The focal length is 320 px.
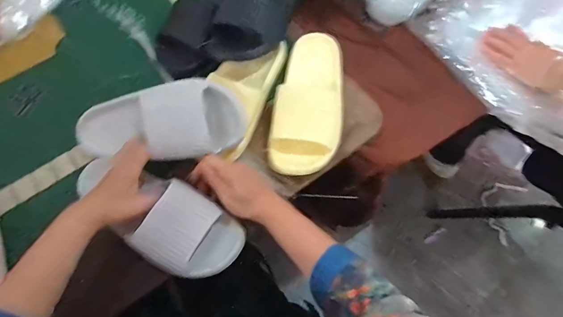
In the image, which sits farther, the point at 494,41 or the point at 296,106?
the point at 494,41

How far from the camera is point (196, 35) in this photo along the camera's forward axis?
53.3 centimetres

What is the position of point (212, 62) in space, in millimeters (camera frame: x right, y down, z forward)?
(-118, -164, 549)

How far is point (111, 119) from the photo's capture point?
18.94 inches

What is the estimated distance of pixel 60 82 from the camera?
1.989 ft

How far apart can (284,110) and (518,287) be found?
2.907 ft

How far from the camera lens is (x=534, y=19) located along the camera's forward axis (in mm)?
620

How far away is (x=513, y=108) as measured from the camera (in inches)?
20.89

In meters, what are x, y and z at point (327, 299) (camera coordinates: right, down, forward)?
(0.051, 0.158, 0.360)

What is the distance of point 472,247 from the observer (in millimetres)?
953

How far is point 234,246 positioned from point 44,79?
19.21 inches

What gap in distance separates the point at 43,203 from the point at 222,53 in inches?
14.19

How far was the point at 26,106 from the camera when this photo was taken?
60.3 centimetres

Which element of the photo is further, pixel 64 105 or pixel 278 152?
pixel 64 105

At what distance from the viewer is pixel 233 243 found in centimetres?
43.3

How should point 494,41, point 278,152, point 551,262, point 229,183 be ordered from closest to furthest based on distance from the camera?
point 229,183 < point 278,152 < point 494,41 < point 551,262

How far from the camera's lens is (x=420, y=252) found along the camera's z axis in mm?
934

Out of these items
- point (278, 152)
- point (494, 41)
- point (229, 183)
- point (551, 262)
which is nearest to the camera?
point (229, 183)

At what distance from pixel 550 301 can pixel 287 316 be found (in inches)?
31.49

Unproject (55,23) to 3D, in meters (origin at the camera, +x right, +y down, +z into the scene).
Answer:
(-0.436, -0.259, 0.623)

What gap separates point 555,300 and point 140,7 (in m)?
1.237

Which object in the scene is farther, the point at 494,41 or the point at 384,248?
the point at 384,248

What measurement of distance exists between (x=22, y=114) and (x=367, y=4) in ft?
2.254
